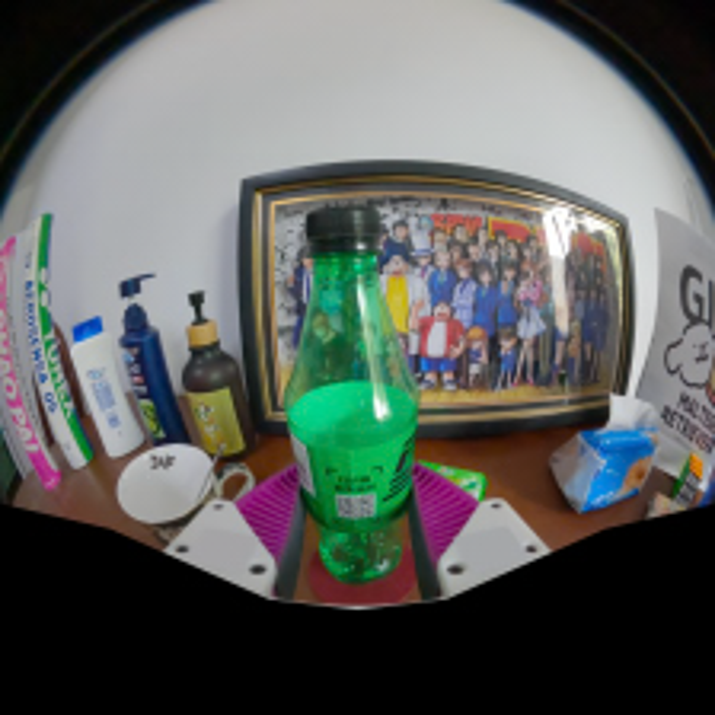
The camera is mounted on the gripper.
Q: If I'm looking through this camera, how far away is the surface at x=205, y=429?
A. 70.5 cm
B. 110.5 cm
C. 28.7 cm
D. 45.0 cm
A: C
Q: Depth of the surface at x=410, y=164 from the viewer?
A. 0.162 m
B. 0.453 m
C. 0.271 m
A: C
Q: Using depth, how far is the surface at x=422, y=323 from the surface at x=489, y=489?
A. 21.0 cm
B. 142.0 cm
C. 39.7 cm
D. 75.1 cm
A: A
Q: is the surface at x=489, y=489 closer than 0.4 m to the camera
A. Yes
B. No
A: A
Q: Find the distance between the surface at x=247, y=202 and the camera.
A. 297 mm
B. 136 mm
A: A
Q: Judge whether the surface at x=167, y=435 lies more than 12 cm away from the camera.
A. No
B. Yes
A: B
